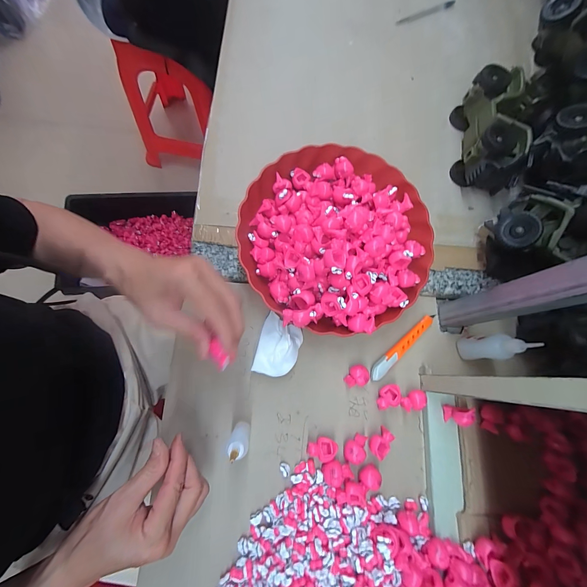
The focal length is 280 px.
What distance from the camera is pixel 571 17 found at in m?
0.377

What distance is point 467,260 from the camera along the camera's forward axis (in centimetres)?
41.4

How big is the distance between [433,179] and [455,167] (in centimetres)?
3.7

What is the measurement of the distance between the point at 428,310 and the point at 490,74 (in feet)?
1.187

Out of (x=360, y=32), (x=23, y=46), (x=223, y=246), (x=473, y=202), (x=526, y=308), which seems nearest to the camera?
(x=526, y=308)

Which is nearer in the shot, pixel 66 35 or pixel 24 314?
pixel 24 314

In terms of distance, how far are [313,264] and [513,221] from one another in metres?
0.258

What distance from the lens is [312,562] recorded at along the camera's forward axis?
0.956 ft

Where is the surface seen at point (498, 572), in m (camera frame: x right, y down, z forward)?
(0.215, 0.293, 0.292)

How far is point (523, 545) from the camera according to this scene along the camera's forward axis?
0.973 feet

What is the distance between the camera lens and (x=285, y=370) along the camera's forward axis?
335 millimetres

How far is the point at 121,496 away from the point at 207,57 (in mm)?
982

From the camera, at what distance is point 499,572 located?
29.1cm

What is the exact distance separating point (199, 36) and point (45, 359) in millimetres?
913

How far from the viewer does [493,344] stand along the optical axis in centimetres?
33.9

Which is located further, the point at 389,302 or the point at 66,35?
the point at 66,35

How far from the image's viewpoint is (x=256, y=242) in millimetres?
356

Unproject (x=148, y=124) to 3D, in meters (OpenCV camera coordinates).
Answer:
(-0.537, -0.623, 1.024)

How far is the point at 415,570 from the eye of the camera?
0.943ft

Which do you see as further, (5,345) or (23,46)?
(23,46)

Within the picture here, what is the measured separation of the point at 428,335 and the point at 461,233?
165mm

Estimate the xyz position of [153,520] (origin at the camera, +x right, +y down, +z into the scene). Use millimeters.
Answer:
(-114, 185, 226)

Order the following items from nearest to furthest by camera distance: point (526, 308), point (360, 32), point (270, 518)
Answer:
point (526, 308)
point (270, 518)
point (360, 32)
